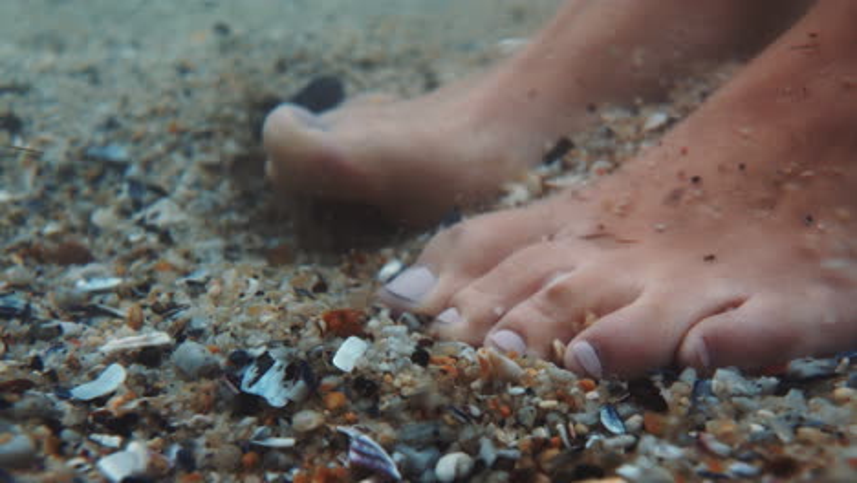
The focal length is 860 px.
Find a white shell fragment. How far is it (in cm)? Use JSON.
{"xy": [138, 343], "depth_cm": 23.2}
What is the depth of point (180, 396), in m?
0.215
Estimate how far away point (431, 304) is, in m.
0.266
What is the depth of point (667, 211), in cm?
26.4
